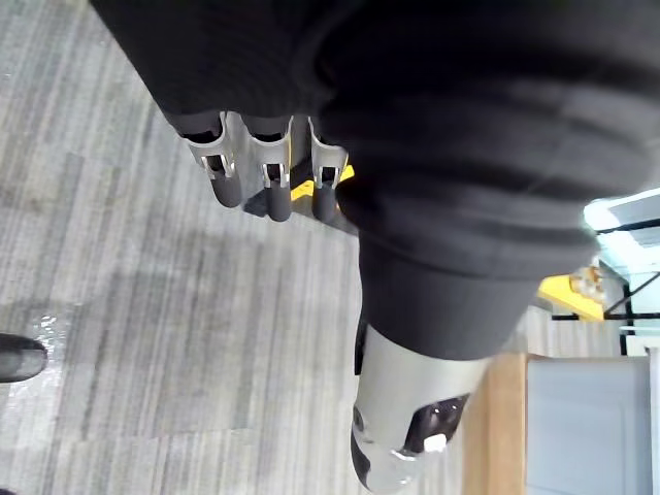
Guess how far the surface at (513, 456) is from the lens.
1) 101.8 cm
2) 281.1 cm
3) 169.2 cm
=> 1
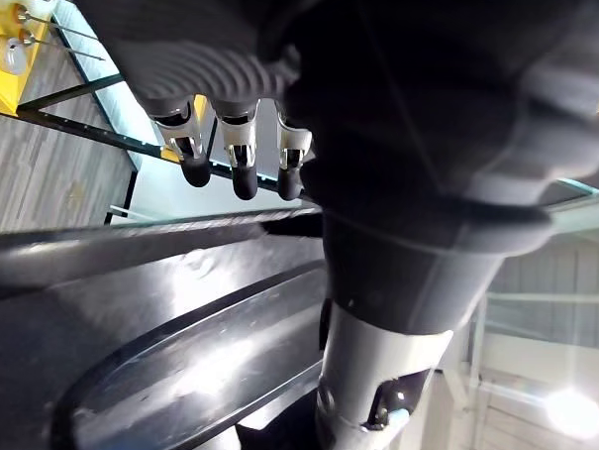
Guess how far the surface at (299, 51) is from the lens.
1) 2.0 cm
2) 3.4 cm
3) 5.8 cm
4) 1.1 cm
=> 3
